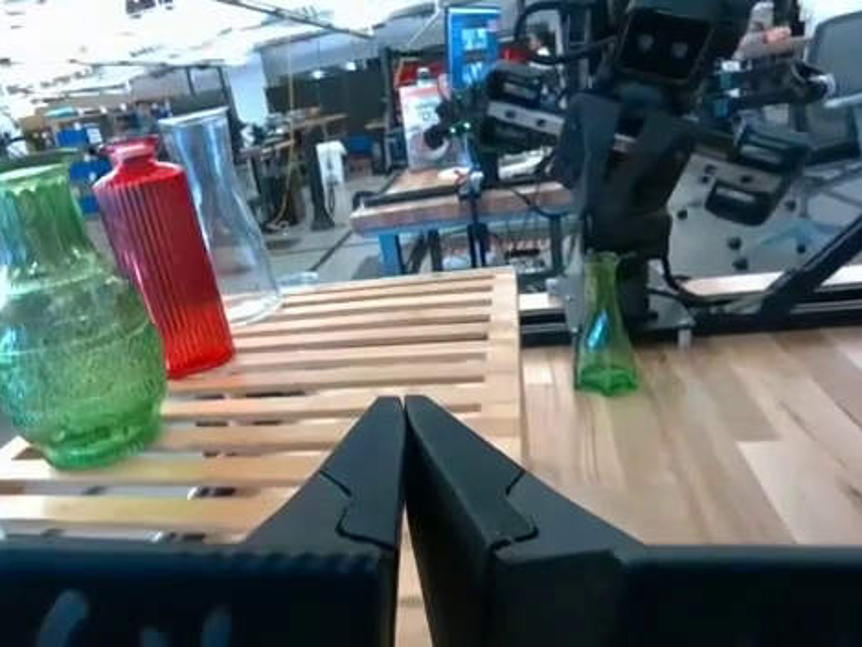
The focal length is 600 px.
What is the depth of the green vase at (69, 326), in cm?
25.4
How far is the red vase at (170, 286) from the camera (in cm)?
33.1
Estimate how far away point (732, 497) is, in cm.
40.9
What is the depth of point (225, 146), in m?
0.398
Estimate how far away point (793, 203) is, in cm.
347.6
